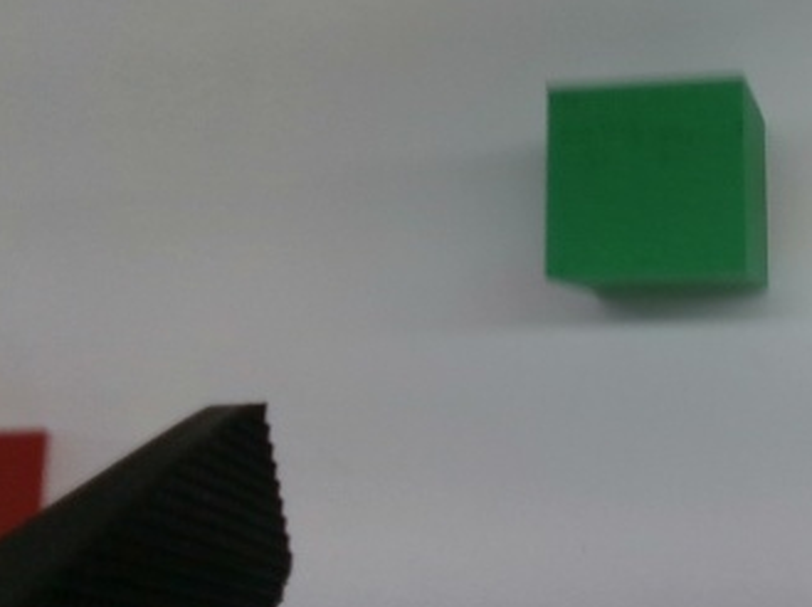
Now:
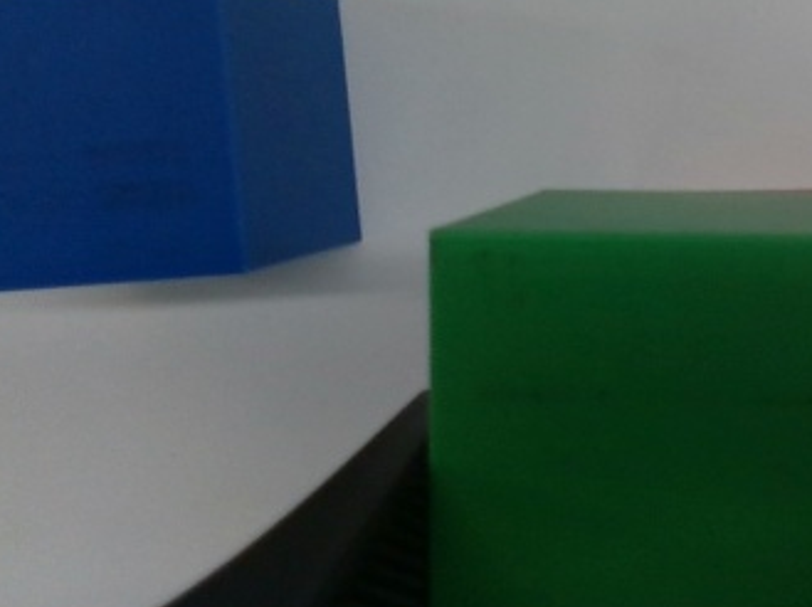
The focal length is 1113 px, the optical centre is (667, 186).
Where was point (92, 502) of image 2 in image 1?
out of view
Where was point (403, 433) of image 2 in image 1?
on the gripper
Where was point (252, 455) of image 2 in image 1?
out of view
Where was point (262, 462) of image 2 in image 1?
out of view
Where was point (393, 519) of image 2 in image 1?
on the gripper
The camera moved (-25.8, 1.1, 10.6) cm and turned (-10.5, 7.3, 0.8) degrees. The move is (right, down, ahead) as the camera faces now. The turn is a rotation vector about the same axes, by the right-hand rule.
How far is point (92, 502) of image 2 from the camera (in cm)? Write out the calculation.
In image 1: out of view, so can't triangulate
Depth by eye ≈ 22.1 cm
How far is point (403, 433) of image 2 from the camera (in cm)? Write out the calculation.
In image 1: it moves with the camera, so can't triangulate
Depth by eye ≈ 10.6 cm
